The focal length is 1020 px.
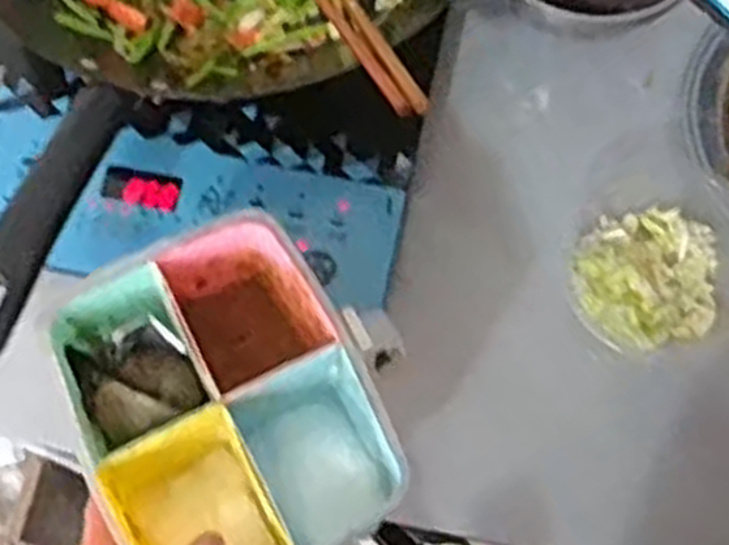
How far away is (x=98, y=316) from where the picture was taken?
429 millimetres

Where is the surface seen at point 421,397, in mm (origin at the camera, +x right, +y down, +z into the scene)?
(33, 71, 580)

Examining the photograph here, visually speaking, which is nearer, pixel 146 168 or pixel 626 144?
pixel 146 168

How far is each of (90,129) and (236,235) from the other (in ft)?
0.361

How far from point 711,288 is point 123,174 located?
0.340m

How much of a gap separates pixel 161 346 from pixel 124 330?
17 millimetres

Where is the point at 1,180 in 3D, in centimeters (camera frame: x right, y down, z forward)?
(-20.3, -5.1, 57.4)

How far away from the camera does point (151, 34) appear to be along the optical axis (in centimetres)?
57.7

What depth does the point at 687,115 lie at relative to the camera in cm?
60.9

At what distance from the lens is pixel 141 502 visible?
0.443 meters

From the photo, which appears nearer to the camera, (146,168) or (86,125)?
(86,125)

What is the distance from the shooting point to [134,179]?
573 millimetres

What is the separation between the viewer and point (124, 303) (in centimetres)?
43.1

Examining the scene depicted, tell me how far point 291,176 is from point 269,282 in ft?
0.358

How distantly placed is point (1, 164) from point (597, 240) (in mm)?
339

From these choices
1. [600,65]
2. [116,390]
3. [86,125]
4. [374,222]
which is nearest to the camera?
[116,390]

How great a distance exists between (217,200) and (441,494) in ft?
0.670

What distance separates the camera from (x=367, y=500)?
430 millimetres

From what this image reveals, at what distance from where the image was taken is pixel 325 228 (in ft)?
1.846

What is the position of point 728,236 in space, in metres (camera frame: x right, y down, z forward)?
(0.214, -0.021, 0.599)

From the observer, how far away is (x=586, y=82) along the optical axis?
64.0cm

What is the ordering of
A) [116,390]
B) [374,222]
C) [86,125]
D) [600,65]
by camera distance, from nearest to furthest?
[116,390]
[86,125]
[374,222]
[600,65]

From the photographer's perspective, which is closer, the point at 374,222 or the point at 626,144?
the point at 374,222
